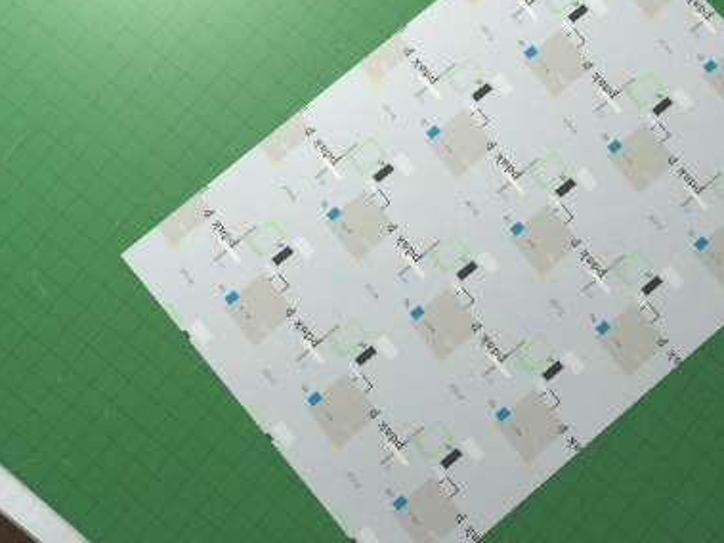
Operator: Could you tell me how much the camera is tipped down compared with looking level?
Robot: 80°.
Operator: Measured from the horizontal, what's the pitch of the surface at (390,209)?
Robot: 0°.
